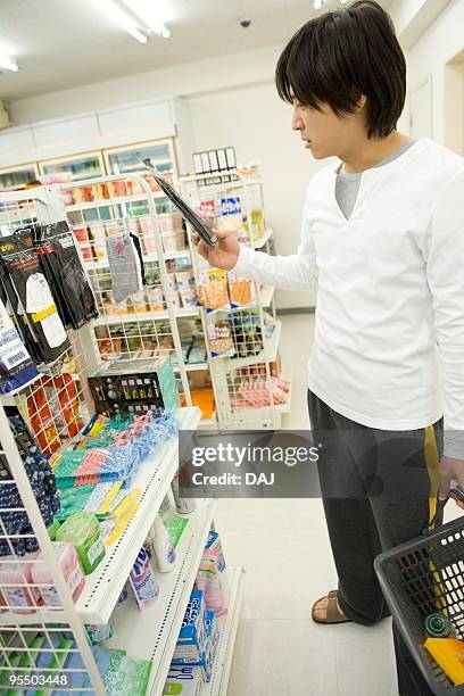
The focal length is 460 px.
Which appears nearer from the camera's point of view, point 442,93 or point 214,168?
point 214,168

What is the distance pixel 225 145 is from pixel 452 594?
18.3ft

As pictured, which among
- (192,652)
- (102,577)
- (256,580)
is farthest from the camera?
(256,580)

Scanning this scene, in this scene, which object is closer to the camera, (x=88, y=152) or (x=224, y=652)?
(x=224, y=652)

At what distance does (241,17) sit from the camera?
4.34 meters

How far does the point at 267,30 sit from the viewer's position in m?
4.80

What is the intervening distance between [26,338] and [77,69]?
5188mm

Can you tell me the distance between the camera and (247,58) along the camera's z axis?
5344 mm

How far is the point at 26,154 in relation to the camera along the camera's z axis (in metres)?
5.28

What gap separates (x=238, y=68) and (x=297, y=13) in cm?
102

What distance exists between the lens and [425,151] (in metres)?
1.02

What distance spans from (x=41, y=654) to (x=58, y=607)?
1.24 feet

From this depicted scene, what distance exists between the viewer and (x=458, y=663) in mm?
1010

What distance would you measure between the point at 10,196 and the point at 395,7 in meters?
4.57

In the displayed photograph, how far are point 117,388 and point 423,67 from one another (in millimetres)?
4429

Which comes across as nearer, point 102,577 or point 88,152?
point 102,577

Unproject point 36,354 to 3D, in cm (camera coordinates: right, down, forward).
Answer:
(-49, 2, 115)

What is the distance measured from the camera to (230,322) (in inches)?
121

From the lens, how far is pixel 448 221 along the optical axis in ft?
3.14

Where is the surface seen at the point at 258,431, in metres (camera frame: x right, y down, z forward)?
(0.18, 0.58, 3.18)

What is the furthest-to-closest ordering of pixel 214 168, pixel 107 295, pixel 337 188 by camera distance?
pixel 107 295
pixel 214 168
pixel 337 188

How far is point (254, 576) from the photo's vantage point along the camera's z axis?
2.12 m

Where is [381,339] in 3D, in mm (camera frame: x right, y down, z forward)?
(367, -21, 1129)
